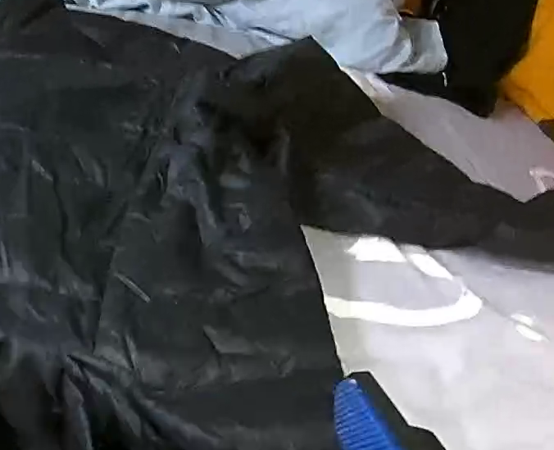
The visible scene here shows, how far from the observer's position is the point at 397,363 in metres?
0.23

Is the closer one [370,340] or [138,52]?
[370,340]

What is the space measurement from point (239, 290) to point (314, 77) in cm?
22.2

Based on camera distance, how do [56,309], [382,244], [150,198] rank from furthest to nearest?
[382,244]
[150,198]
[56,309]

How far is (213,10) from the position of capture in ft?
1.97

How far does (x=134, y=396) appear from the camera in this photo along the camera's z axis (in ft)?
0.55

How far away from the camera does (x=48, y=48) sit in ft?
1.27

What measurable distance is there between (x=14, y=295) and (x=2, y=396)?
51 millimetres

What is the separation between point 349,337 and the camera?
0.787 feet

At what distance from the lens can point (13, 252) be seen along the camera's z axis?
204 mm

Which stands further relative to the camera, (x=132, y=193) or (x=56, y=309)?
(x=132, y=193)

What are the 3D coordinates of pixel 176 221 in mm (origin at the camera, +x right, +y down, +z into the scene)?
(-52, -2, 257)

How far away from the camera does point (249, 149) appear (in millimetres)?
299

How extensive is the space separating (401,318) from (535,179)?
35.3 cm

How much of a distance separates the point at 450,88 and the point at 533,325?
1.373 feet

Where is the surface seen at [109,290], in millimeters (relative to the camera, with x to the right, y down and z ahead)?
(-71, 28, 206)

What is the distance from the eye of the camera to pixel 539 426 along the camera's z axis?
21.8 cm

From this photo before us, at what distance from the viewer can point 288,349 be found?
0.21 metres

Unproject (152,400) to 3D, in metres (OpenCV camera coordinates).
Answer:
(-0.042, 0.063, 0.168)

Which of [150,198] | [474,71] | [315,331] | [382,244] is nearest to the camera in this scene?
[315,331]

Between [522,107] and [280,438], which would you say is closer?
[280,438]

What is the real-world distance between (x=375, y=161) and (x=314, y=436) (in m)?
0.24

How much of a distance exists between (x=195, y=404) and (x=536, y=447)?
17.0cm
